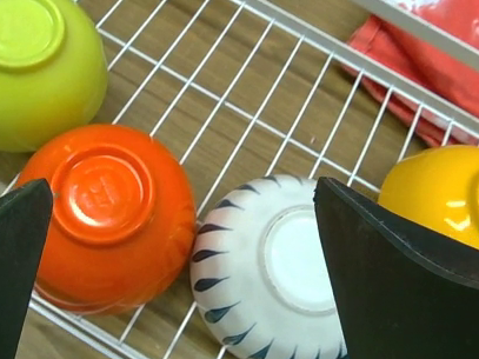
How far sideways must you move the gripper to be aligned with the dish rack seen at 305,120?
9.5 cm to the right
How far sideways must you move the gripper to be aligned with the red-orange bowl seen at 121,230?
3.1 cm to the left
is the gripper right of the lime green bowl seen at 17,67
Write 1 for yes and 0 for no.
1
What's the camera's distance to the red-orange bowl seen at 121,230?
about 22.3 cm
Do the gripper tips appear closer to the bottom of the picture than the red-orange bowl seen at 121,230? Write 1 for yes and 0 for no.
0
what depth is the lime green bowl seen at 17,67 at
about 24.4 cm
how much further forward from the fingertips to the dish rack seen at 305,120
about 17.1 cm
